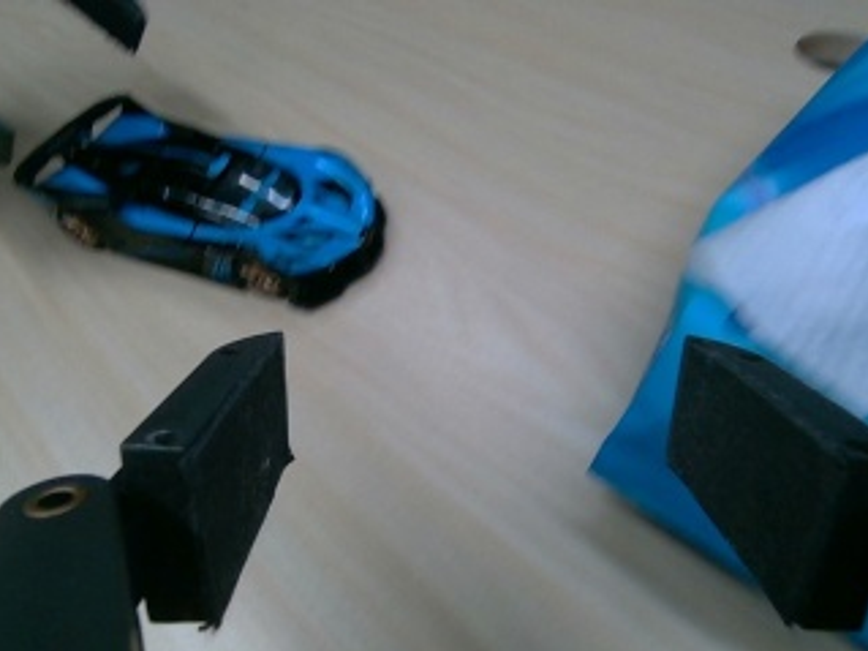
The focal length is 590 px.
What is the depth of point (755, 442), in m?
0.078
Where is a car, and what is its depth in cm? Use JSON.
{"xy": [251, 211], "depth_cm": 23.0}
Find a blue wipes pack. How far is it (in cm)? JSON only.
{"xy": [839, 279], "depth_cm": 13.6}
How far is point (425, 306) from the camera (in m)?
0.225
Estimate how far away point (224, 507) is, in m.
0.073
